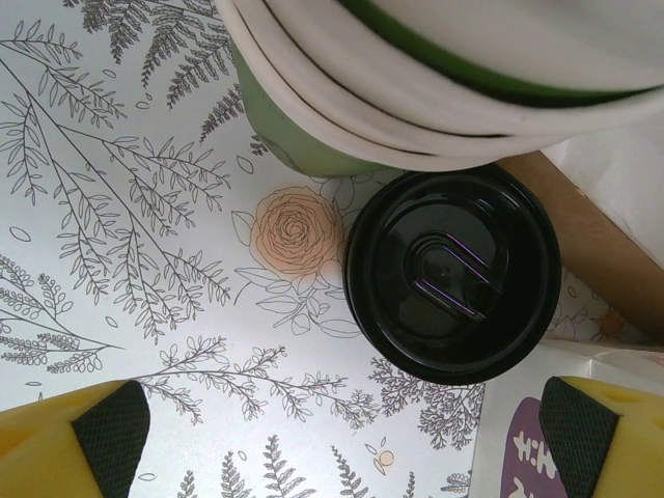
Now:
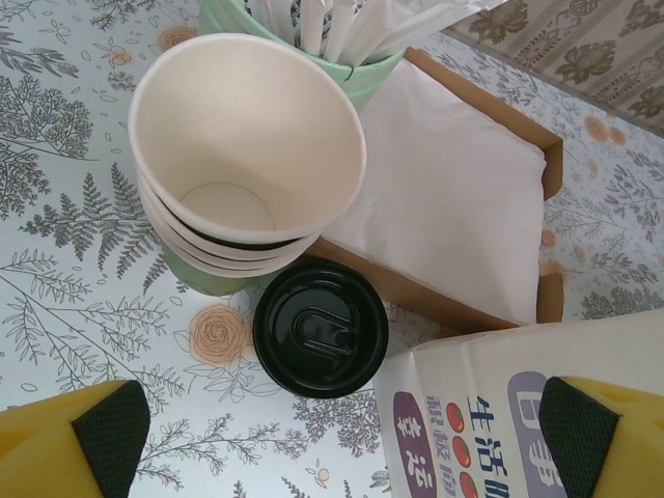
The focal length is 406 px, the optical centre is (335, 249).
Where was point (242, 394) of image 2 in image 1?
[307, 326]
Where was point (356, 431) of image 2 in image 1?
[446, 416]
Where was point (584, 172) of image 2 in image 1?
out of view
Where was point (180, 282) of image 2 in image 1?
[256, 138]
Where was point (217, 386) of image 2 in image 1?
[276, 305]
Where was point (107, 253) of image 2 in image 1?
[158, 61]
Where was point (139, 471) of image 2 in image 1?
[149, 387]
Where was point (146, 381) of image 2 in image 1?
[180, 271]
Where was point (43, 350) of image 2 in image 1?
[45, 186]
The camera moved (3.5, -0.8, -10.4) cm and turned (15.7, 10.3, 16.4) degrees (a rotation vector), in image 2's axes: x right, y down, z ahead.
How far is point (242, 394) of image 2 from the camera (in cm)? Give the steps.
In image 1: (307, 326)
Lens distortion: small
Without the rotation = (307, 326) rotated by (-15.7, -10.3, -16.4) degrees = (269, 470)
Shift in y = 470 − 394 = 76 px
Pixels from centre = 470 − 249 = 221 px
Depth = (focal length × move down − pixels from centre × move ahead) / shift = (406 × (-0.8) − 221 × (-10.4)) / 76 = (-324.8 − (-2298.4)) / 76 = 1973.6 / 76 = 26.0 cm
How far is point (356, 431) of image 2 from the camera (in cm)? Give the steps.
In image 1: (446, 416)
Lens distortion: small
Without the rotation = (446, 416) rotated by (-15.7, -10.3, -16.4) degrees = (445, 518)
Shift in x = 445 − 356 = 89 px
Pixels from centre = 445 − 335 = 110 px
Depth = (focal length × move right − pixels from centre × move ahead) / shift = (406 × 3.5 − 110 × (-10.4)) / 89 = (1421 − (-1144)) / 89 = 2565 / 89 = 28.8 cm
